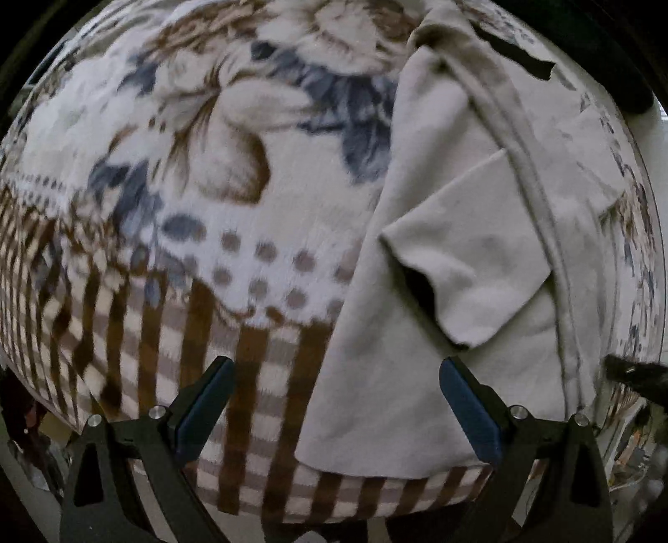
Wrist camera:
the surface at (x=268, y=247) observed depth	12.4 cm.
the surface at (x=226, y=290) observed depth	12.4 cm.
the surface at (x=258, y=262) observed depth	12.4 cm.
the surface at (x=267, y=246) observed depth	12.4 cm.
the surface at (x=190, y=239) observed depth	12.1 cm.
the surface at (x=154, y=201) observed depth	12.0 cm.
